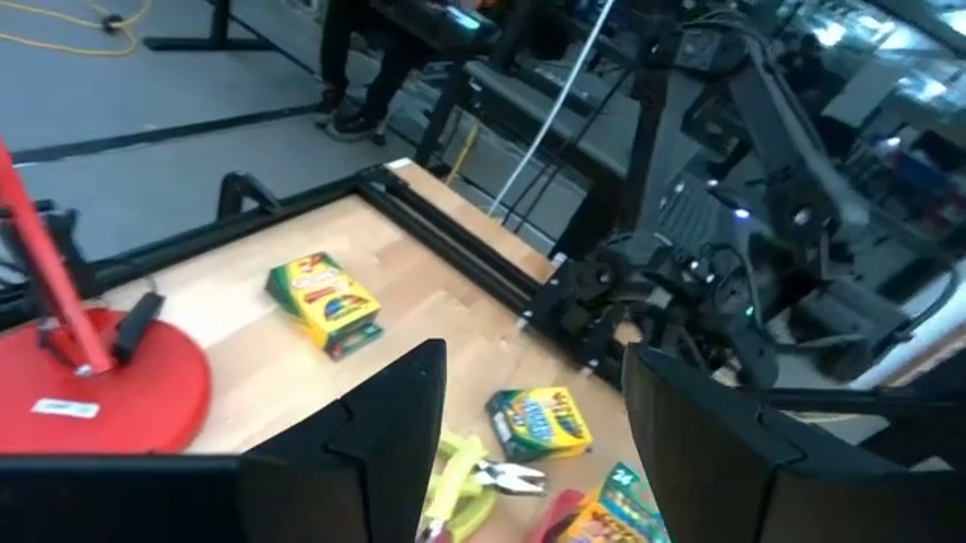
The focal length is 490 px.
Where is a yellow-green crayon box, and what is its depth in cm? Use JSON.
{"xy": [541, 429], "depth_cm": 51.3}
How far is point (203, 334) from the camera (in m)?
0.449
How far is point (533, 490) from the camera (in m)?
0.461
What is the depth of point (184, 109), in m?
2.258
